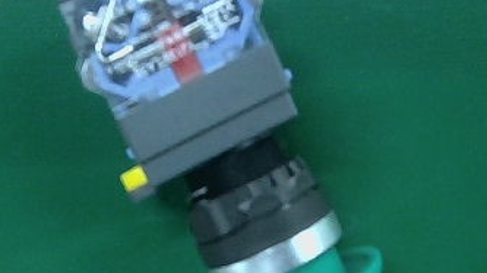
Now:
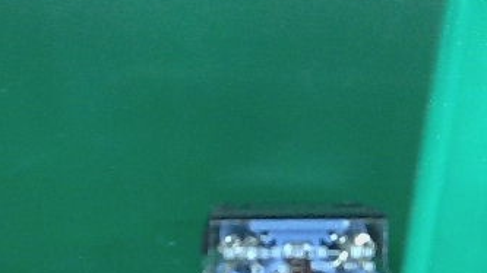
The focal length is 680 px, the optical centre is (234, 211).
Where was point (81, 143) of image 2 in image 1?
hidden
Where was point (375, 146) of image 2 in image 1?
[470, 38]
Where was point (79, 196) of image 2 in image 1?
hidden
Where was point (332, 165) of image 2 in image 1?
[428, 64]
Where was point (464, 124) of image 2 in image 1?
out of view
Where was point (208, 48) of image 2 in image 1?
out of view
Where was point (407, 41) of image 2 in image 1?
out of view
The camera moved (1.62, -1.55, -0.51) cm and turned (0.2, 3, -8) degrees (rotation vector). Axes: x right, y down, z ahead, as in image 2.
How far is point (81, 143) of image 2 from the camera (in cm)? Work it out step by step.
Same point in image 1: hidden, so can't triangulate
Depth by eye ≈ 15.3 cm
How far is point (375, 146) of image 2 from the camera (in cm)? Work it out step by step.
Same point in image 1: (470, 38)
Lens distortion: small
With the camera's turn undone = (470, 38) rotated by (-0.2, -3, 8) degrees = (452, 75)
Disparity in x = 452 - 375 = 77 px
Pixels from centre = 452 - 234 = 218 px
Depth = (focal length * move right - pixels from centre * move ahead) / disparity = (680 * 1.62 - 218 * (-0.51)) / 77 = (1101.6 - (-111.18)) / 77 = 1212.78 / 77 = 15.8 cm
